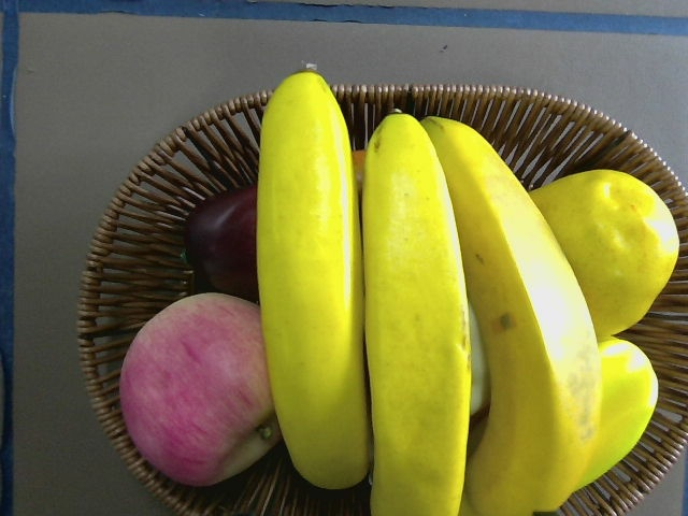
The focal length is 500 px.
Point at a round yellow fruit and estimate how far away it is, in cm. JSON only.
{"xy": [613, 225], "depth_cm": 20.4}
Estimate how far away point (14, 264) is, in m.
0.281
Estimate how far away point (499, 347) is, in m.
0.193
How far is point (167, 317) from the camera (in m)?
0.217
